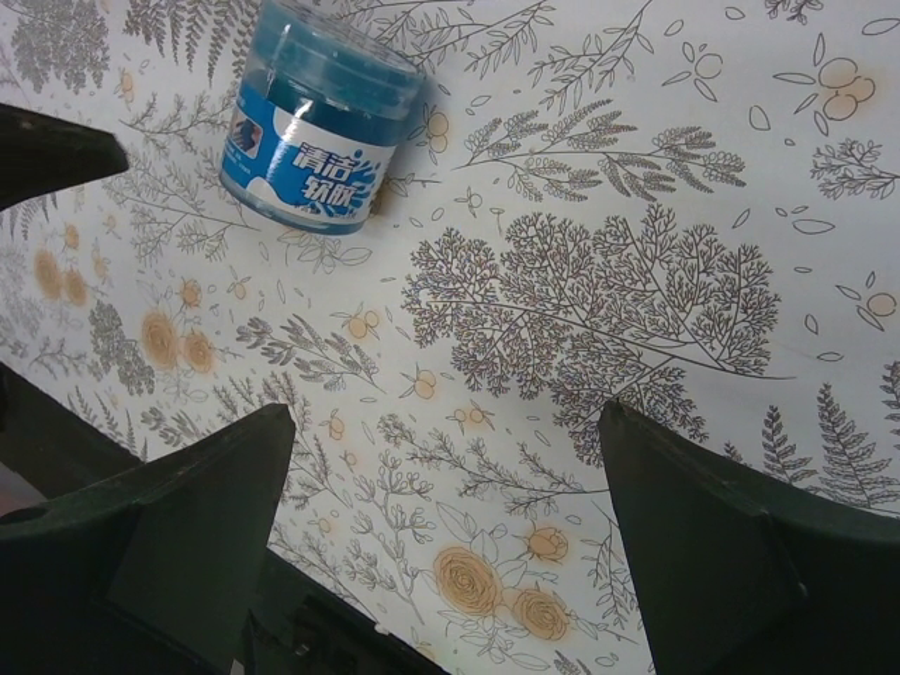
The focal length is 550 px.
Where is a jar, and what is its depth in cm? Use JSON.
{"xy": [326, 97], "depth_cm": 19.3}
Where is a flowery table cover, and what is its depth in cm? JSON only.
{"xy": [639, 203], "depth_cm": 20.2}
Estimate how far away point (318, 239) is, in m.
0.28
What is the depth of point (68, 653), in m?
0.07
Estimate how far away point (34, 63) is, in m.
0.38
